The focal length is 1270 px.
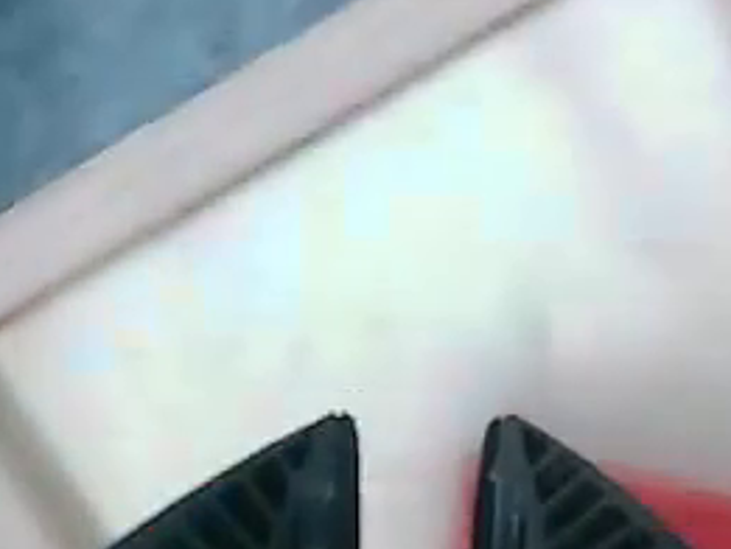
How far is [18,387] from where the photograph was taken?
158 millimetres

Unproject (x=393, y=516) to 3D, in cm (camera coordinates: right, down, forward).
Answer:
(0.4, 3.0, 15.9)

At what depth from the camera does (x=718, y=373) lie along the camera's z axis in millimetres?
156

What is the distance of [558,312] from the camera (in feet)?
0.514

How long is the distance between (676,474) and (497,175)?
0.142ft

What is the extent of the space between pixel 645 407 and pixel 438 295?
0.029 metres

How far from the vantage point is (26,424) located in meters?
0.158

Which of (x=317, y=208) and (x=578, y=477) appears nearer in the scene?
(x=578, y=477)

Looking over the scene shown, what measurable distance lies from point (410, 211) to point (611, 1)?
0.035 metres

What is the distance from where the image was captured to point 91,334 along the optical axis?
15.7 cm

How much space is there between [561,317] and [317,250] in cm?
3.1

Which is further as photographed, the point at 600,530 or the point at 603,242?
the point at 603,242

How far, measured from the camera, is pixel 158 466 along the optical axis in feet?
0.520

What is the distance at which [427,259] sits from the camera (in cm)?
15.6

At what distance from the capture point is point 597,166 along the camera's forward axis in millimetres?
155

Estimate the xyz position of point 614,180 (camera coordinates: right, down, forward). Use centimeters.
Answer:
(3.1, -1.1, 15.5)

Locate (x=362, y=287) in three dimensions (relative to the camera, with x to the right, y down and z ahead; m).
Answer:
(0.000, 0.002, 0.157)

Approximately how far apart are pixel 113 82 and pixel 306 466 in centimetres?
6.1

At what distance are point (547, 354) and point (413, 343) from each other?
1.7 centimetres

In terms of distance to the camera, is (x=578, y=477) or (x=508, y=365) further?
(x=508, y=365)

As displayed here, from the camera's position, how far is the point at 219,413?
15.8 cm
